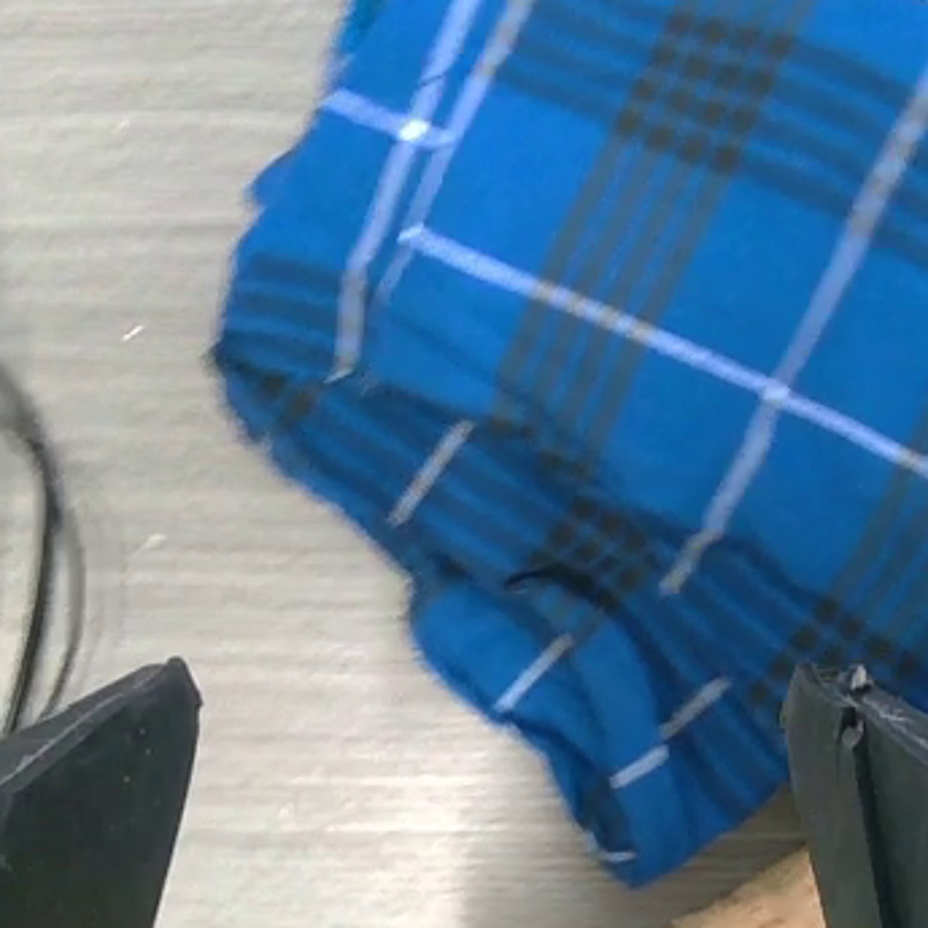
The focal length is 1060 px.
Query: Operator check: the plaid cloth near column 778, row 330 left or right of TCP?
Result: right
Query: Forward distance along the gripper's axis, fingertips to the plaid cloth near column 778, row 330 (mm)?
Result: about 138 mm
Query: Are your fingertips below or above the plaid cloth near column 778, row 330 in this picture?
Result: below
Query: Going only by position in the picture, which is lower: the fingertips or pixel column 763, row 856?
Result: pixel column 763, row 856
